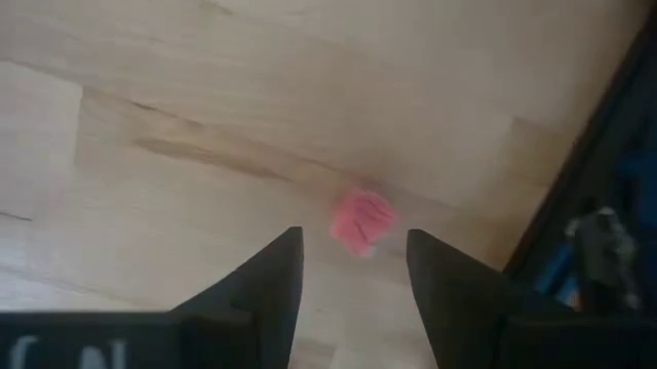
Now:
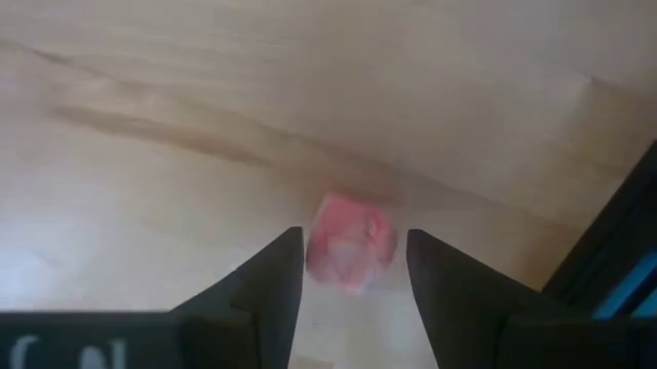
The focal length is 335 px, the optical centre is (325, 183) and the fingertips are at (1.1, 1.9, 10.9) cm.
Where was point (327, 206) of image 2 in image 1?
[335, 212]
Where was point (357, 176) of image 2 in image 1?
[356, 190]
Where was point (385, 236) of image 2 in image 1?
[380, 236]
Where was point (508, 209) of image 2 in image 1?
[467, 213]
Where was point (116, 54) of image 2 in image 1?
[187, 102]
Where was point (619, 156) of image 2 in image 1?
[543, 172]
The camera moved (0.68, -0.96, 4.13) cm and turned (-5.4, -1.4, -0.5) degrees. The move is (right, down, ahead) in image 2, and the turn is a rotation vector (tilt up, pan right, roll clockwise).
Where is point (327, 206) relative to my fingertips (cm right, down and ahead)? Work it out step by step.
Same point in image 1: (335, 212)
Lens distortion: small
Without the rotation = (335, 212) rotated by (5.4, 1.4, 0.5) degrees = (343, 180)
Disparity in y = 180 - 206 = -26 px
Pixels from centre = 180 - 183 = -3 px
Depth = (focal length * move down - pixels from centre * move ahead) / disparity = (335 * (-0.96) - (-3) * 4.13) / (-26) = (-321.6 - (-12.39)) / (-26) = -309.21 / (-26) = 11.9 cm
Right of the camera = (x - centre x) * depth / focal length = (327 - 325) * 11.9 / 335 = 0.1 cm
Down from the camera = (y - centre y) * depth / focal length = (206 - 183) * 11.9 / 335 = 0.8 cm
Offset = (right, down, depth) - fingertips = (0.1, 0.8, 11.9) - (1.1, 1.9, 10.9) = (-1.0, -1.1, 1.0) cm
Between the fingers? maybe
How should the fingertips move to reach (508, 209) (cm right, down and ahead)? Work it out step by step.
Same point in image 1: (467, 213)
Lens distortion: small
Without the rotation = (467, 213) rotated by (5.4, 1.4, 0.5) degrees = (476, 183)
Disparity in x = 476 - 508 = -32 px
Pixels from centre = 476 - 325 = 151 px
Depth = (focal length * move right - pixels from centre * move ahead) / disparity = (335 * 0.68 - 151 * 4.13) / (-32) = (227.8 - 623.63) / (-32) = -395.83 / (-32) = 12.4 cm
Right of the camera = (x - centre x) * depth / focal length = (508 - 325) * 12.4 / 335 = 6.8 cm
Down from the camera = (y - centre y) * depth / focal length = (209 - 183) * 12.4 / 335 = 1.0 cm
Offset = (right, down, depth) - fingertips = (6.8, 1.0, 12.4) - (1.1, 1.9, 10.9) = (5.7, -0.9, 1.5) cm
Between the fingers? no
